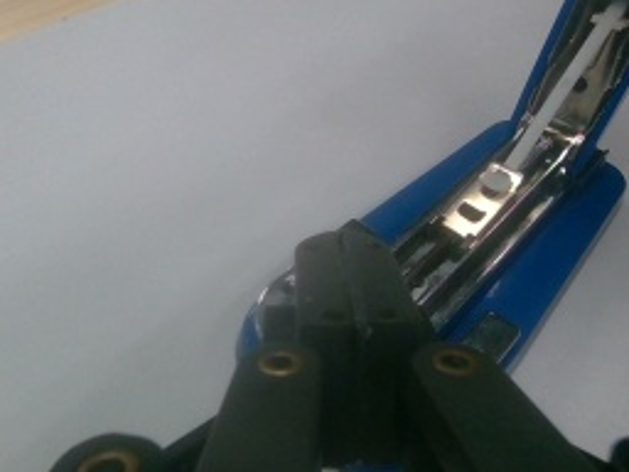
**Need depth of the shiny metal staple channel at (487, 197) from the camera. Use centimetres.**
14.0

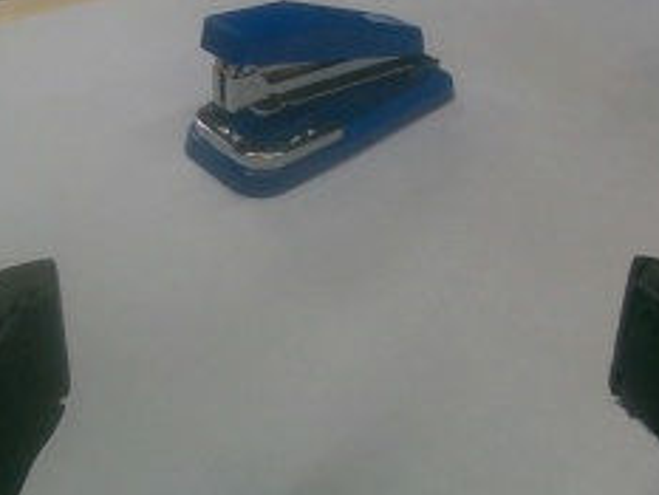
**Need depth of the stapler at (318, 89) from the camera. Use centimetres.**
26.0

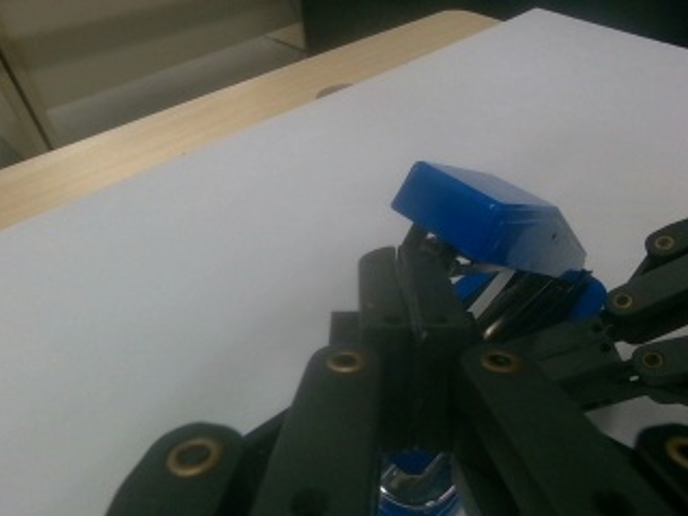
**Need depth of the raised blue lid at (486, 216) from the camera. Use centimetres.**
9.6

